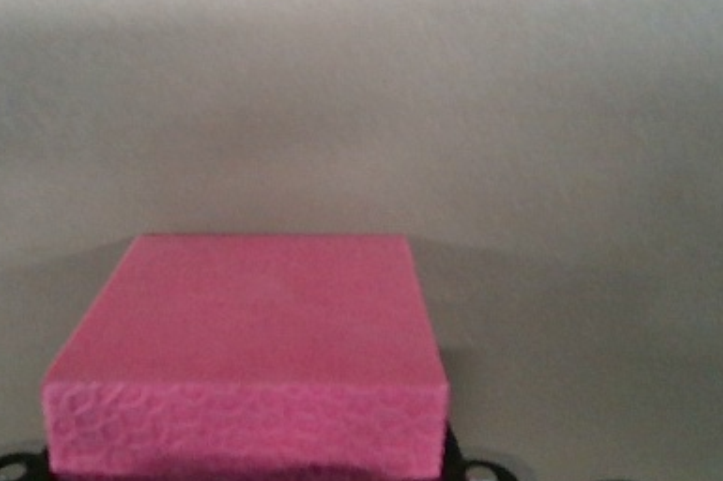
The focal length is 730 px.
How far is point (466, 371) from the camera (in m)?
0.170
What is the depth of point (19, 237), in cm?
16.1
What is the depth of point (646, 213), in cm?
15.8
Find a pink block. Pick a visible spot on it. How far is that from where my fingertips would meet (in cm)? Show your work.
Where the fingertips would meet: at (266, 428), depth ≈ 16.4 cm
Pink block: at (245, 399), depth ≈ 10.7 cm
Ahead = object depth - fingertip depth = 10.7 - 16.4 = -5.7 cm
Right of the fingertips ≈ 0.1 cm
Down from the fingertips ≈ -2.6 cm
Straight-line distance = √(ahead² + right² + down²) = √((-5.7)² + 0.1² + (-2.6)²) = 6.3 cm
